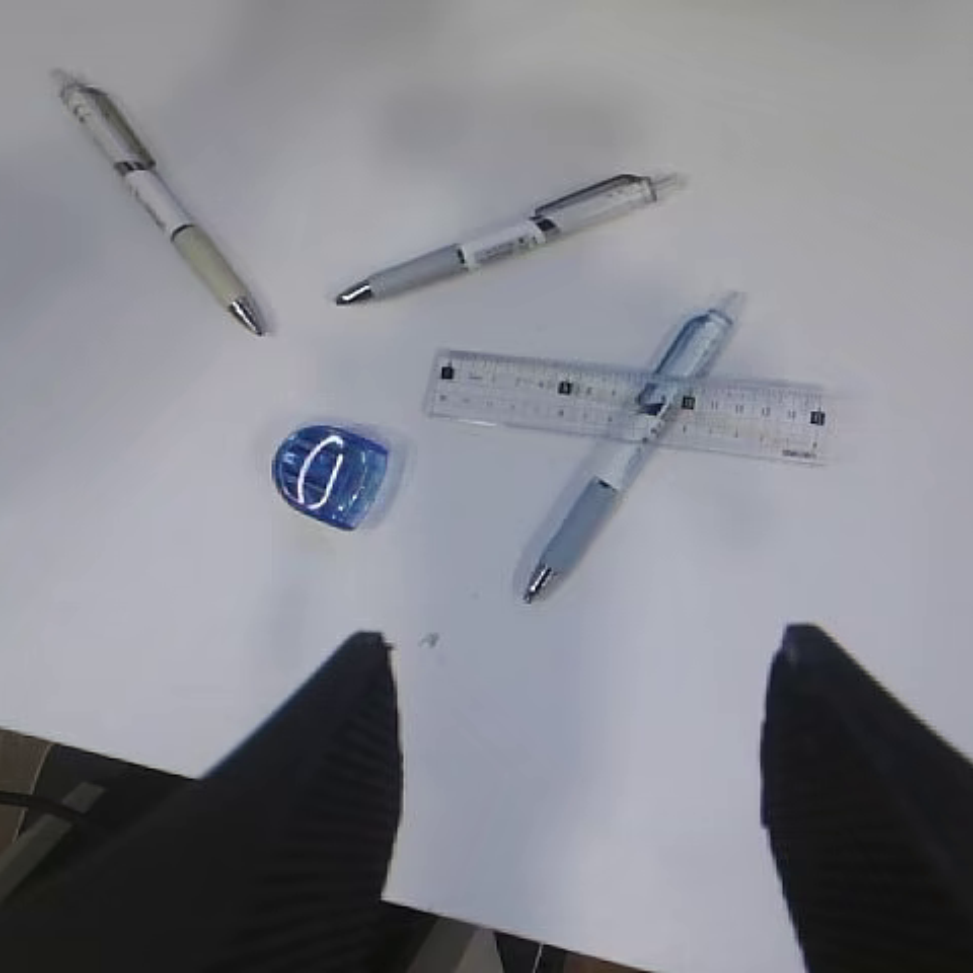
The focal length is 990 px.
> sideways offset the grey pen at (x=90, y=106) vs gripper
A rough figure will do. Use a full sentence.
The horizontal offset in the image from the tool tip to the grey pen at (x=90, y=106) is 8 in to the left.
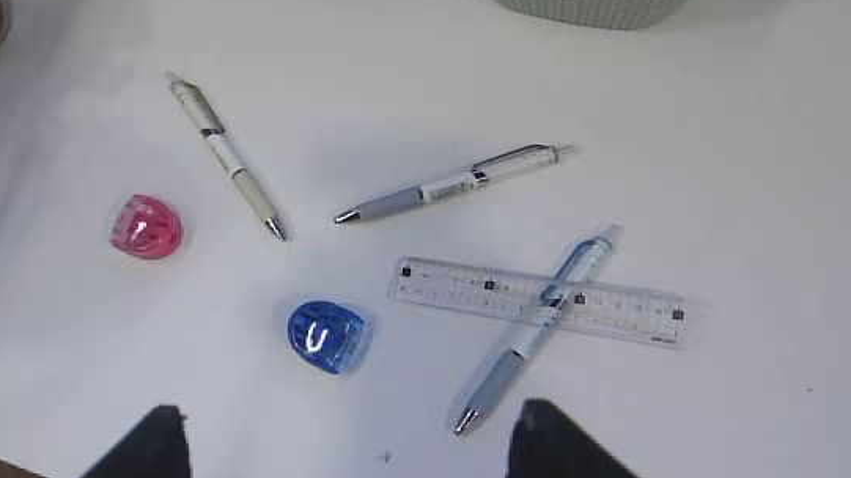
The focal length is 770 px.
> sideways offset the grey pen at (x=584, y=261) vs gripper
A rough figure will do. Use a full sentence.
The horizontal offset in the image from the tool tip to the grey pen at (x=584, y=261) is 6 in to the right.
